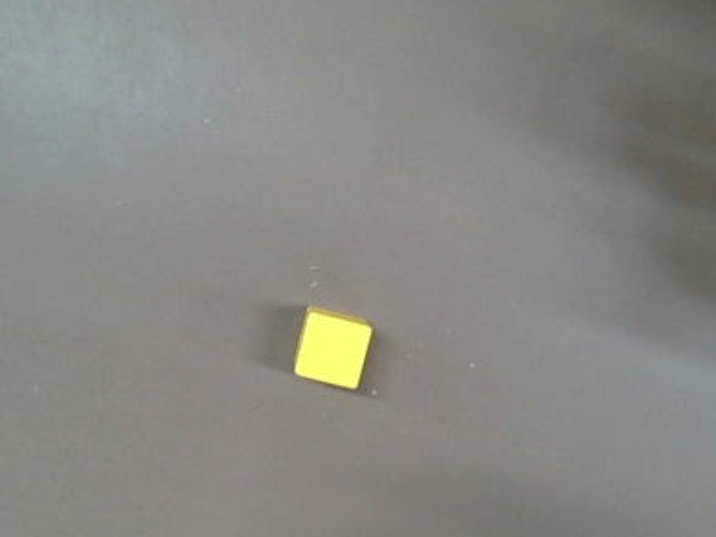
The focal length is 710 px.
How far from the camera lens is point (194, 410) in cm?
57.5

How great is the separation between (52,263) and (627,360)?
18.91 inches

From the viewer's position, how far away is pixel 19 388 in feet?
1.85

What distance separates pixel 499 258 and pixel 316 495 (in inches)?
9.82

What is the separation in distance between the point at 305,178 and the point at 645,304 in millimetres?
297

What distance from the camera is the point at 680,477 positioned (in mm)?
604

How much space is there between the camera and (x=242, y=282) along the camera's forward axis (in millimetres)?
573

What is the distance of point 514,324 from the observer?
589mm

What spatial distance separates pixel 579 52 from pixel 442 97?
0.11 metres

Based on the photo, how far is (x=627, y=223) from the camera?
59.2cm

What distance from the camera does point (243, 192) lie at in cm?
57.0

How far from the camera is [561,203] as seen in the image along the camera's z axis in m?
0.59

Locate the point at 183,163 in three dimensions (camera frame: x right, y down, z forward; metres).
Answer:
(-0.140, -0.083, 0.566)

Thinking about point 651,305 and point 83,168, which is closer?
point 83,168

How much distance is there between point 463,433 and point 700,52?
358mm

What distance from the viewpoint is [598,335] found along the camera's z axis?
0.59m

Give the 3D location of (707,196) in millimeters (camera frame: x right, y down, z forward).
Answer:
(282, -57, 595)

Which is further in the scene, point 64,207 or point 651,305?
point 651,305

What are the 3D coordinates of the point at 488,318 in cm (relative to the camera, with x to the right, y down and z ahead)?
(10.6, 4.2, 58.8)

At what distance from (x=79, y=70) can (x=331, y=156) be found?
0.21m
